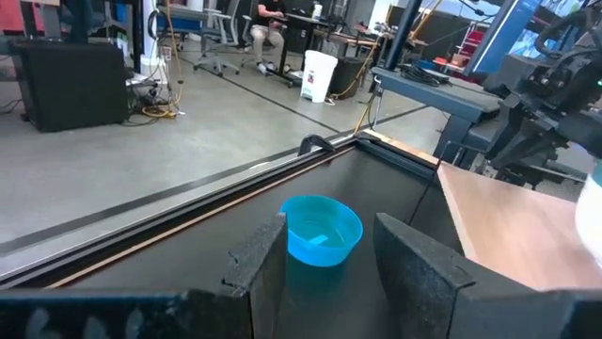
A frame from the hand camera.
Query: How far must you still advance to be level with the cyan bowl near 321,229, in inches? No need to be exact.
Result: 12
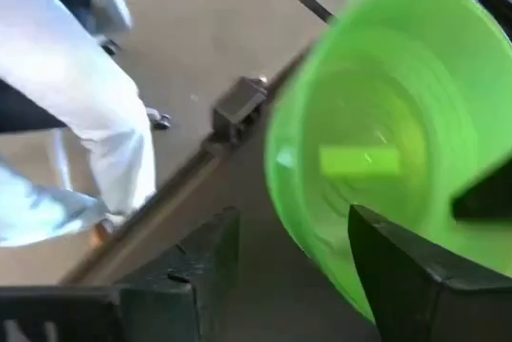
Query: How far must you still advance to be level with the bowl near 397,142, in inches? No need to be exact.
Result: 3
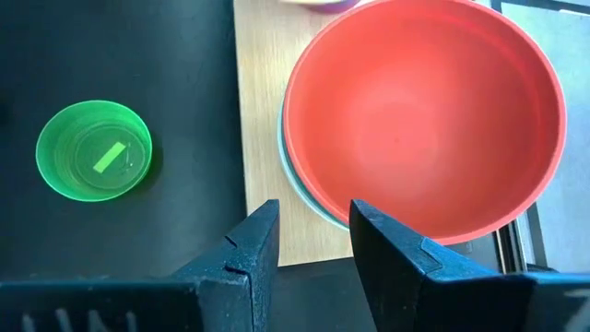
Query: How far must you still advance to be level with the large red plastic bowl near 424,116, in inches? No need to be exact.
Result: 5
